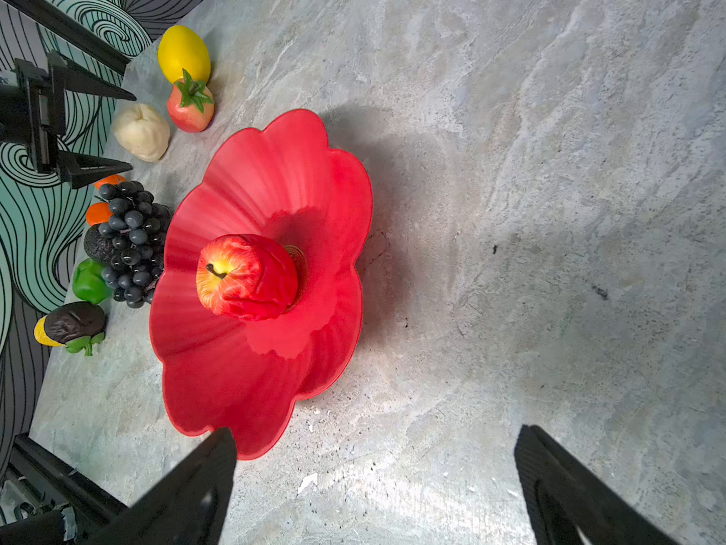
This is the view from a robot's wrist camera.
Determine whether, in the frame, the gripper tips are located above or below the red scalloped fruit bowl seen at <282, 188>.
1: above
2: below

2

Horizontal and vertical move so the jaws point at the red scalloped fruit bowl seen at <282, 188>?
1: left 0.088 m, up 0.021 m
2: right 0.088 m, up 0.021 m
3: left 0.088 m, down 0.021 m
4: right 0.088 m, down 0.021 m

1

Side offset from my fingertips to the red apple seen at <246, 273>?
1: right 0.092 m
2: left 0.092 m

2

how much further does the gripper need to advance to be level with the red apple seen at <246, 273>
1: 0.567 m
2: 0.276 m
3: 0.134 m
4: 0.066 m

3

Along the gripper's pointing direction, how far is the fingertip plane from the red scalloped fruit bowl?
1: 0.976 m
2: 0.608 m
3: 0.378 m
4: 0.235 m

4

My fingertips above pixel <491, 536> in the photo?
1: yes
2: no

1

